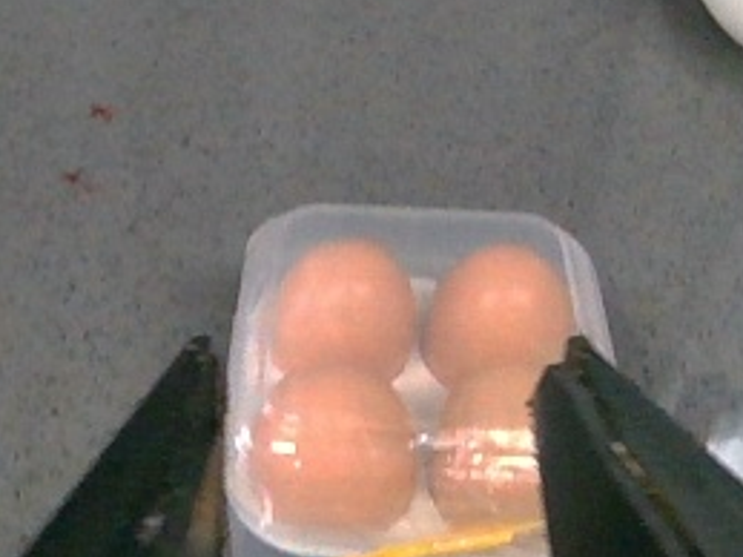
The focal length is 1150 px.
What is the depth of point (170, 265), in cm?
40.3
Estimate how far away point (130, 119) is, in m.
0.479
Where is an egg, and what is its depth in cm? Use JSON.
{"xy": [497, 314], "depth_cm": 30.5}
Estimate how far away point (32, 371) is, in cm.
36.0
